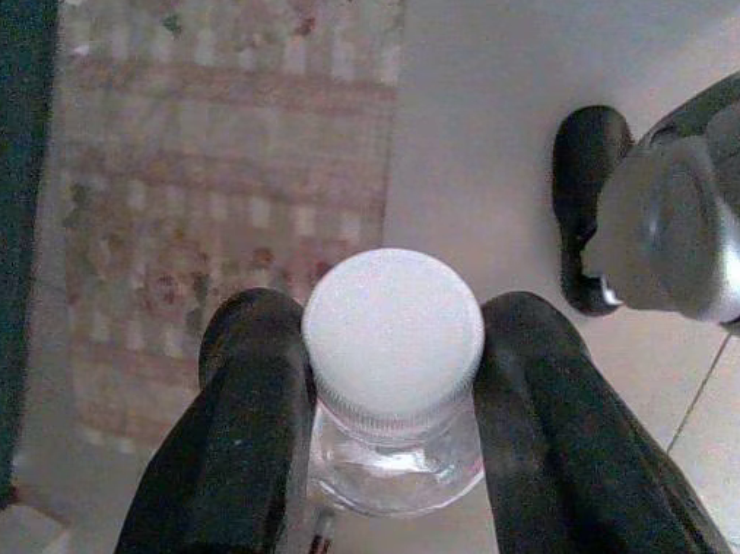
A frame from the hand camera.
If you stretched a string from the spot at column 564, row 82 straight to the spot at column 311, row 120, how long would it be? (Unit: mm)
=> About 252 mm apart.
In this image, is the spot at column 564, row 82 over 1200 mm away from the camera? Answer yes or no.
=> No.
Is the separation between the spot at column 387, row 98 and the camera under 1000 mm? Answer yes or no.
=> Yes.
